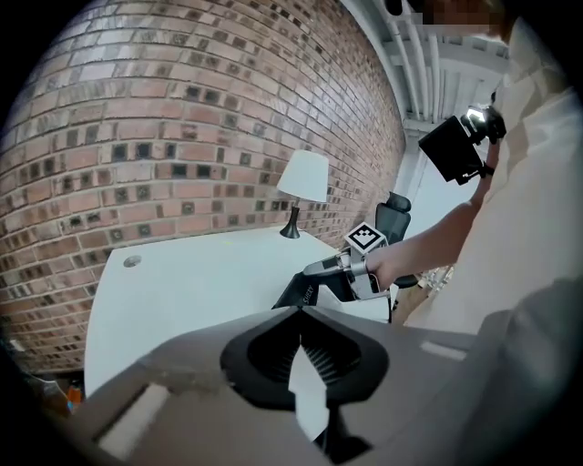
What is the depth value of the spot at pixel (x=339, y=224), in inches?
about 47.6 inches
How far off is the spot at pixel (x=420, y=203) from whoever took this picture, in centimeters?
about 191.1 centimeters
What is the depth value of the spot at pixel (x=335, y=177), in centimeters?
about 87.1 centimeters
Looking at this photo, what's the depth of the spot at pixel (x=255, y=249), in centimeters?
about 46.6 centimeters
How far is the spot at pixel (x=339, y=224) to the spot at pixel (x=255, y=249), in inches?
about 36.4 inches
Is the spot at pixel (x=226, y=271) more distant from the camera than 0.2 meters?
yes
